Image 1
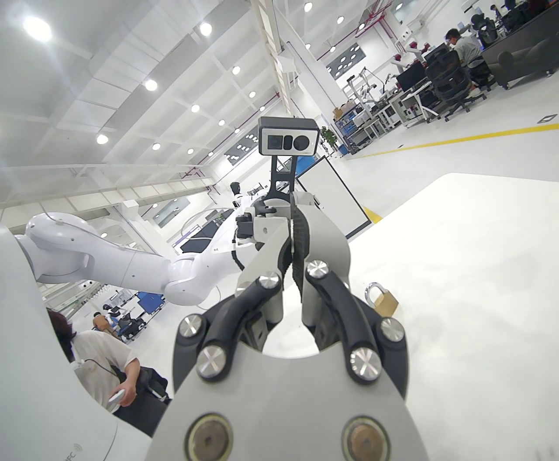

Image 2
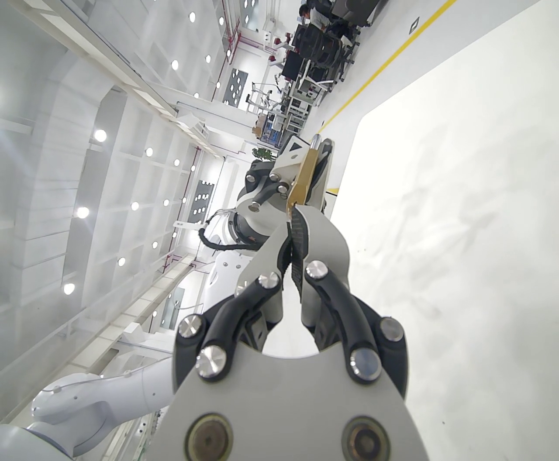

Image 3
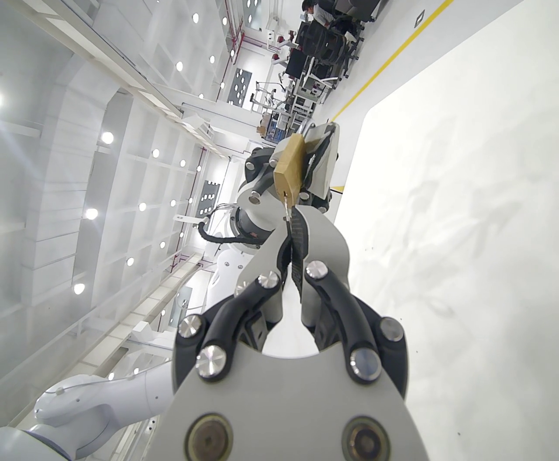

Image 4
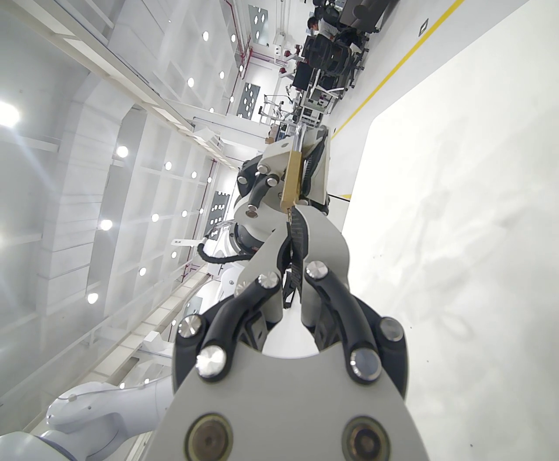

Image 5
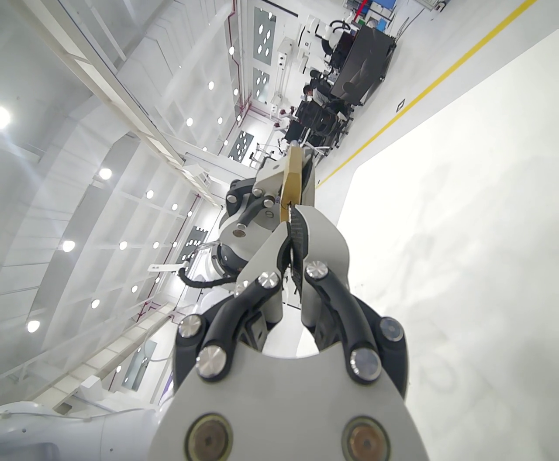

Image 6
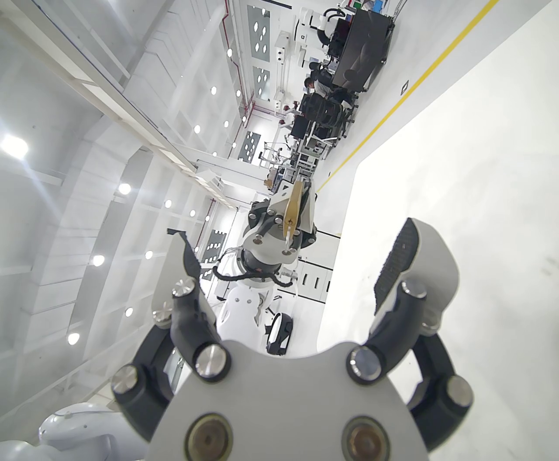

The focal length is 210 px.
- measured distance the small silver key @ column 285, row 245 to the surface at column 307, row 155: 6.43m
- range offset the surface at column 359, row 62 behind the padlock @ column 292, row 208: 3.39m
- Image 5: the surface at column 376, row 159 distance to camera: 0.56m
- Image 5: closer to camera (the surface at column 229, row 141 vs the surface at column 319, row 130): The surface at column 319, row 130
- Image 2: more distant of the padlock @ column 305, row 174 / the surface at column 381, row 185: The surface at column 381, row 185
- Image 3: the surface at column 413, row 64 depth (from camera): 1.65m
